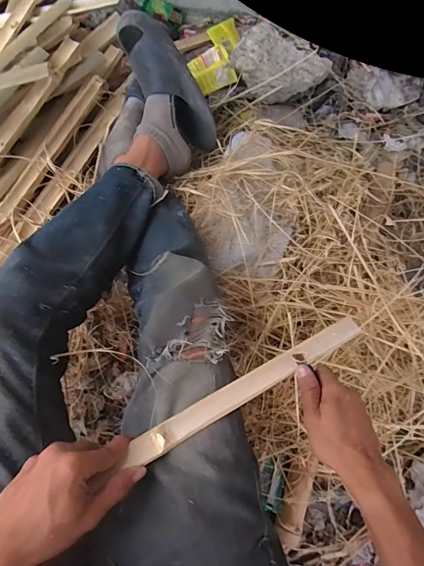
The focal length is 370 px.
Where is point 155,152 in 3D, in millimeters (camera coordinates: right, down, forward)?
(-106, -246, 688)

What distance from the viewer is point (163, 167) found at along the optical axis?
2.333ft

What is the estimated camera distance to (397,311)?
2.133 feet

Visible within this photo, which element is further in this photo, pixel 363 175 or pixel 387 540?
pixel 363 175

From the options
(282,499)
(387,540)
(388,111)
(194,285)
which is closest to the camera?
(387,540)

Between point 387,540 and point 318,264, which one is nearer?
point 387,540

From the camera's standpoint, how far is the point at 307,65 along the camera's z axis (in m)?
0.886

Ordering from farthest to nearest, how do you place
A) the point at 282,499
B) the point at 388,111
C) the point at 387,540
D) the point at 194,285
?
the point at 388,111 → the point at 282,499 → the point at 194,285 → the point at 387,540

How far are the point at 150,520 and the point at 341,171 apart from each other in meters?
0.685

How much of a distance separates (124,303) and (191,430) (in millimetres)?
348

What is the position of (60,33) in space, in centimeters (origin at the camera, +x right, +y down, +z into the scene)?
(-34.6, -56.8, 83.6)

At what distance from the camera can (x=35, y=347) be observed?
43.6cm

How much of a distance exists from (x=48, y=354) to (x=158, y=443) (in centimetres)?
17.5

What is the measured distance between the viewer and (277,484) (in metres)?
0.605

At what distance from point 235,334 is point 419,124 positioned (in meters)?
0.768

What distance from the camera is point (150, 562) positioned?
36.3 centimetres

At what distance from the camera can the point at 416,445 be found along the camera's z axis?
0.656m

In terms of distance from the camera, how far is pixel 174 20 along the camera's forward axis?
1.005m

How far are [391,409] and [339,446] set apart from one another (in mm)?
282

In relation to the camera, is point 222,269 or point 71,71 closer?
point 222,269

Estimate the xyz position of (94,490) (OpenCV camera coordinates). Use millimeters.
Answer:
(-115, 204, 360)

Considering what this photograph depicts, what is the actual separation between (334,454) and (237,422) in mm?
111

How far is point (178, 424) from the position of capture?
418mm
